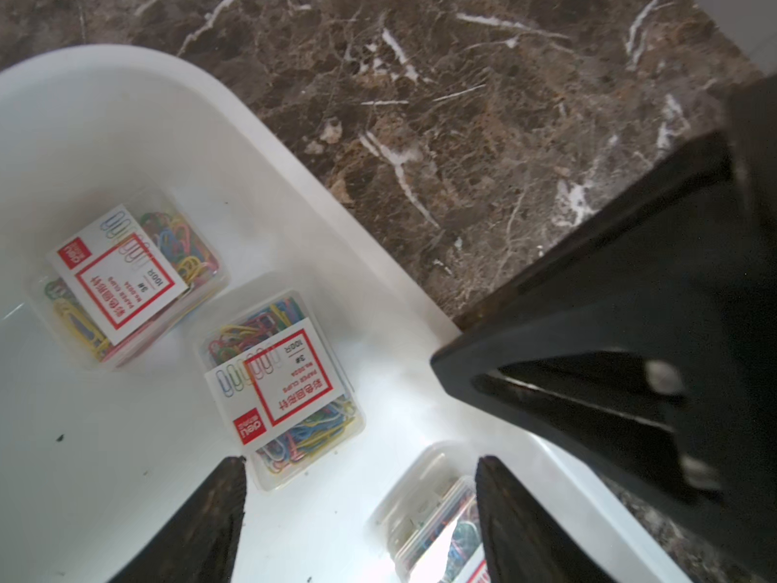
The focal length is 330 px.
Fingertips: closer than 7.9 cm to the large shallow white plastic tray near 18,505? no
how far forward along the gripper's axis is the label near 121,278 relative to the finger tips 6.3 cm
How far must the end effector travel sideways and vertically to aim directly at the label near 121,278? left 10.0 cm, up 3.0 cm
